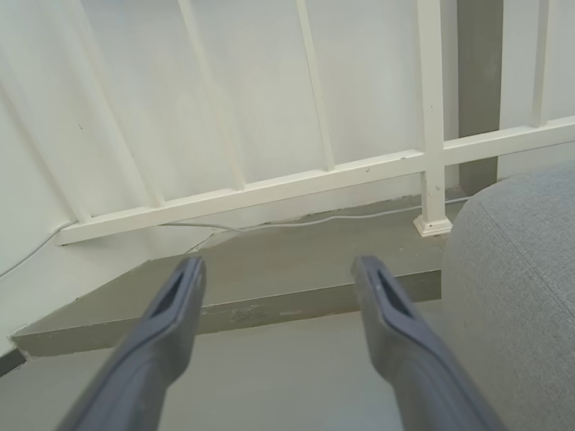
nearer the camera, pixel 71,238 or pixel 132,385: Pixel 132,385.
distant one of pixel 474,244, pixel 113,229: Pixel 113,229.
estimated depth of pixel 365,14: 0.85 meters.
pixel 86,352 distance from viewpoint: 0.83 meters.
